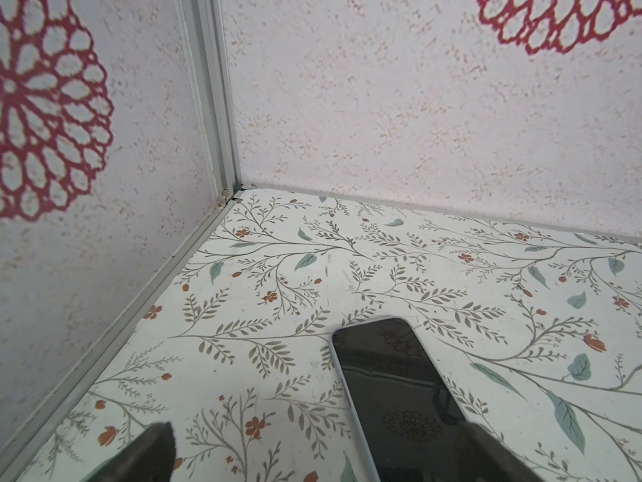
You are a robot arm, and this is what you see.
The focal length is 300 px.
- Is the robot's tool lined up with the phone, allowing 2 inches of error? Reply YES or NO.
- NO.
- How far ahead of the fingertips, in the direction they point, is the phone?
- Approximately 2.9 inches.
